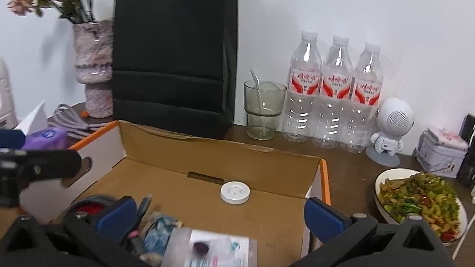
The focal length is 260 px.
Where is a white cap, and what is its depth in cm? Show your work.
Position in the image: (234, 192)
Edge pixels: (220, 192), (249, 192)
Size in the image = 249 - 220 = 29 px
Actual size ≈ 4.1 cm
Depth = focal length × actual size / size in the image = 260 × 4.1 / 29 = 36.8 cm
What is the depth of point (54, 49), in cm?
71.2
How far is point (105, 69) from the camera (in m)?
0.547
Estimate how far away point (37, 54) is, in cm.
74.8
